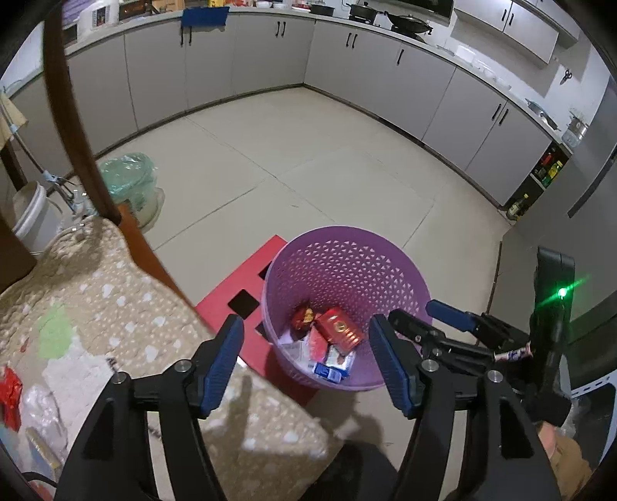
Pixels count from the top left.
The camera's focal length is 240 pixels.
Prompt: How far would I have to move to get from the blue packet near (x=328, y=372) to the green-bagged bin near (x=131, y=181) in a straight line (cm)?
Response: 79.9 centimeters.

Prompt: How far would I have to move to get from the red packet near (x=341, y=328) to the purple perforated basket near (x=347, y=266) in a straight line (cm)?
Response: 13.4 centimeters.

Prompt: How far would I have to move to get from pixel (x=117, y=350) to the red flat box near (x=247, y=285) in a straight line (cm)?
Response: 35.8 centimeters.

Prompt: How far would I have to move to get from pixel (x=284, y=336) to pixel (x=160, y=101) in a straight line (cm)?
Response: 150.5 centimeters.

Prompt: How far would I have to move to get from pixel (x=312, y=93) to pixel (x=243, y=158) in a straight line (cm)?
Response: 126.5 centimeters.

Prompt: How far would I have to move to get from pixel (x=426, y=190) to pixel (x=233, y=444) in a straight line (cm)?
Response: 137.1 centimeters.

Prompt: Compared to the blue packet near (x=328, y=372), how much farther from the lens is the green-bagged bin near (x=131, y=181) (cm)?
Response: 21.3 centimeters.

